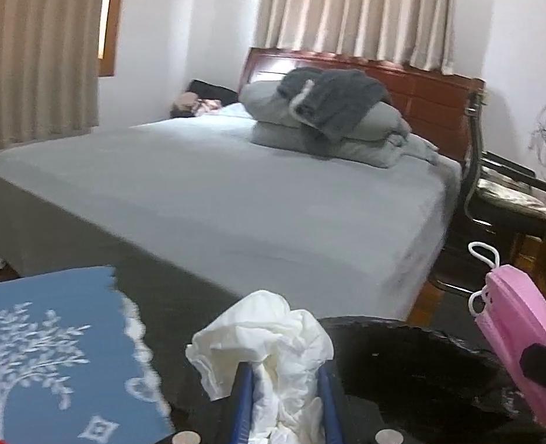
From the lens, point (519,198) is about 4.5 ft away.
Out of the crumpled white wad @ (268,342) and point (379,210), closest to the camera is the crumpled white wad @ (268,342).
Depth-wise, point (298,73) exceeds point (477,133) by 0.8 ft.
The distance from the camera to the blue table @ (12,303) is 1.2 ft.
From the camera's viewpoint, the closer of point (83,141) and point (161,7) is point (83,141).
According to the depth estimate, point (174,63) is 9.0 ft from the camera.
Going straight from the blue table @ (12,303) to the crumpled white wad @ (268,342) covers 1.3 ft.
